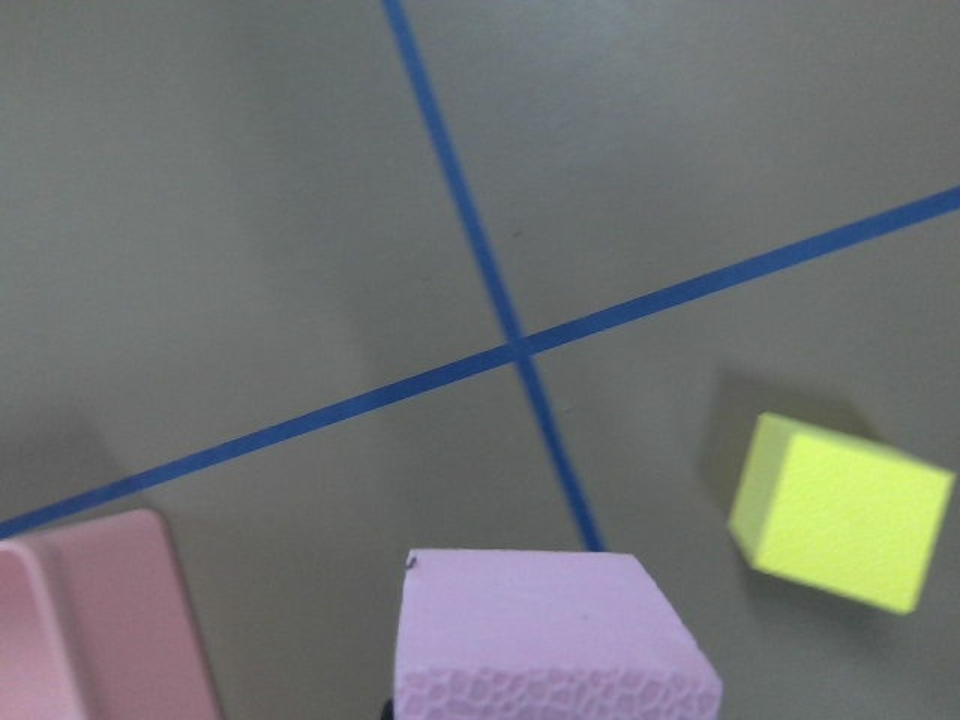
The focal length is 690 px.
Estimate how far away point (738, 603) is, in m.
0.347
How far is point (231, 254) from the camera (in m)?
0.393
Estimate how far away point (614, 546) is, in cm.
35.8
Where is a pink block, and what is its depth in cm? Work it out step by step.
Location: (512, 633)
Endpoints: (399, 634), (689, 634)
Size in pixels = 689 - 399 = 290 px
Actual size ≈ 5.1 cm
Depth = focal length × actual size / size in pixels = 690 × 5.1 / 290 = 12.1 cm
